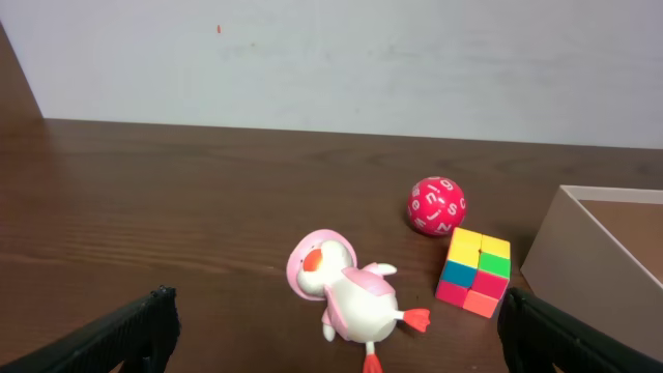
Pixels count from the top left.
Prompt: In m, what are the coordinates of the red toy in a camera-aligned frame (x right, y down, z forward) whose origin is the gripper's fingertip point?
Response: (0.105, -0.017, 0.249)

